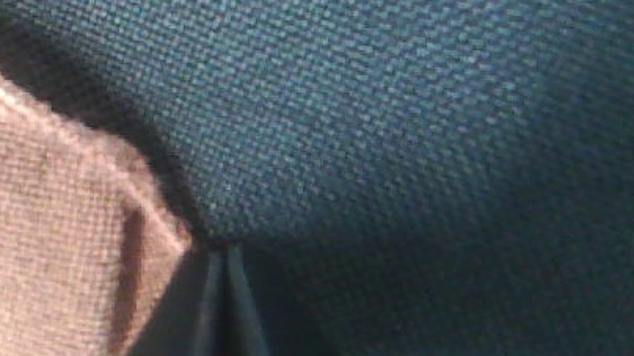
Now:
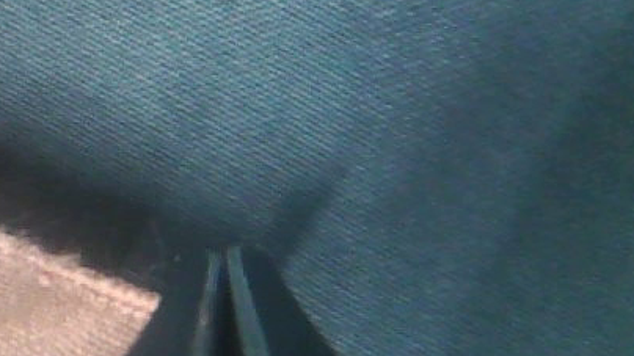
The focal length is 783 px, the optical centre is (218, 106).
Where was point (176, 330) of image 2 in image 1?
on the gripper
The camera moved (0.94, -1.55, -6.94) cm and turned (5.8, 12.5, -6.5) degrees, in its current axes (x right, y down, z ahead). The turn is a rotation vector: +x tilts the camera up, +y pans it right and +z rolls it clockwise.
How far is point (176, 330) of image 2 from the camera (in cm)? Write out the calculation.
Match in image 1: it moves with the camera, so can't triangulate
Estimated depth ≈ 9.1 cm
